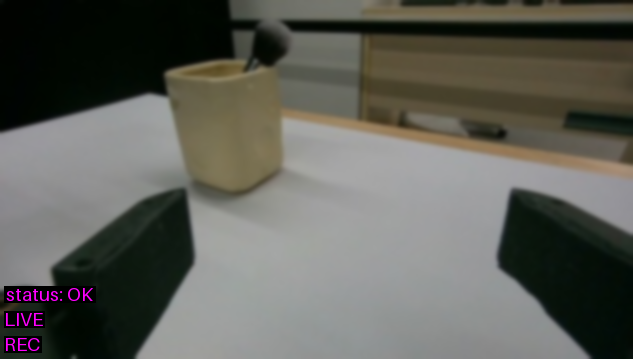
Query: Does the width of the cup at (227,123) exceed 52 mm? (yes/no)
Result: yes
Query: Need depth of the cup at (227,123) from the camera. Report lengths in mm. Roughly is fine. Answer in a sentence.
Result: The depth is 270 mm.
